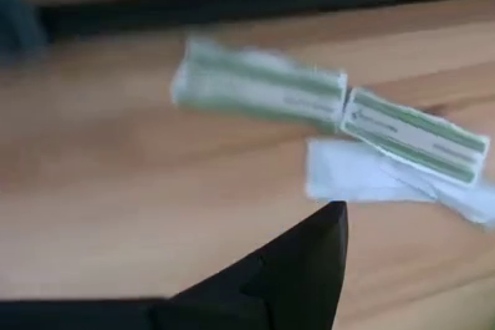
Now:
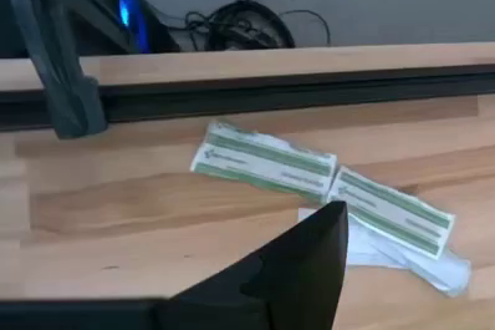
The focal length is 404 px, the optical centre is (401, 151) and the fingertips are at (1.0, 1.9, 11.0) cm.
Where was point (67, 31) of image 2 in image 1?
out of view
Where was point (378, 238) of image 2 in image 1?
[403, 168]
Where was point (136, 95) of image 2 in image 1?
[81, 7]
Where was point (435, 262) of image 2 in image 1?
[469, 191]
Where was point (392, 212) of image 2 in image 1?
[417, 137]
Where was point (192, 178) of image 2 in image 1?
[174, 110]
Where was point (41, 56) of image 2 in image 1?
out of view
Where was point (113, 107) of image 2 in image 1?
[57, 26]
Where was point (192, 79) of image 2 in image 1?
out of view
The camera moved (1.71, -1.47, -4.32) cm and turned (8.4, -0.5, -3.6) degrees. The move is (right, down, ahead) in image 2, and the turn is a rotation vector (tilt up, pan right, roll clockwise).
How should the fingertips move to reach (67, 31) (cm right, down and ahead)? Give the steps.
Match in image 1: out of view, so can't triangulate
Depth by eye: about 21.5 cm
Right of the camera: about -18.0 cm
Down from the camera: about -6.5 cm
Offset = (right, down, depth) - fingertips = (-18.0, -6.5, 21.5) - (1.0, 1.9, 11.0) = (-19.0, -8.4, 10.5) cm
Would the fingertips close on that exact spot? no
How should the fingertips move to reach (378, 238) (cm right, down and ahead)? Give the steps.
Match in image 1: (403, 168)
Lens distortion: small
With the camera's turn undone = (403, 168) rotated by (-8.4, 0.5, 3.6) degrees = (404, 228)
Parallax in x = 404 - 378 = 26 px
Pixels from centre = 404 - 401 = 3 px
Depth = (focal length * move right - pixels from centre * move ahead) / parallax = (404 * 1.71 - 3 * (-4.32)) / 26 = (690.84 - (-12.96)) / 26 = 703.8 / 26 = 27.1 cm
Right of the camera = (x - centre x) * depth / focal length = (378 - 401) * 27.1 / 404 = -1.5 cm
Down from the camera = (y - centre y) * depth / focal length = (238 - 151) * 27.1 / 404 = 5.8 cm
Offset = (right, down, depth) - fingertips = (-1.5, 5.8, 27.1) - (1.0, 1.9, 11.0) = (-2.5, 3.9, 16.1) cm
Would the fingertips close on that exact spot? no
